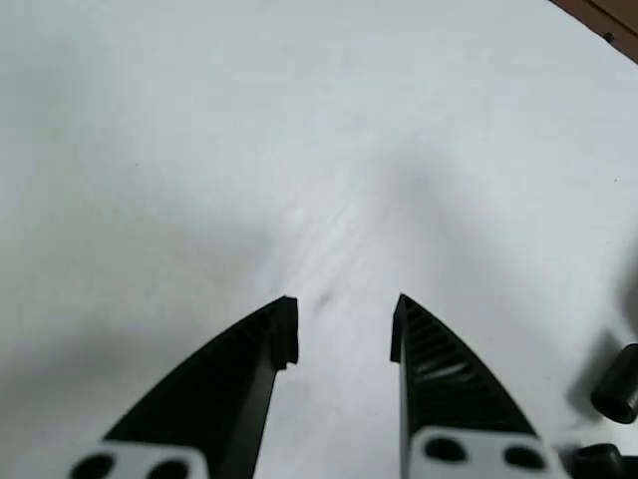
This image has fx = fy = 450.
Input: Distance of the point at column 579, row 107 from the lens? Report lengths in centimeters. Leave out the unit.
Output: 28.2
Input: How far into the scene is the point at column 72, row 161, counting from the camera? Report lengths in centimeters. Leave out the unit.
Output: 18.3
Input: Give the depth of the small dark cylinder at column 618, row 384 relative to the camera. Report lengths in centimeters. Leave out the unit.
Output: 19.2
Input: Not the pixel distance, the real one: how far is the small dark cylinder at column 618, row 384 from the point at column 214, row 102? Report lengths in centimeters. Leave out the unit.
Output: 21.8
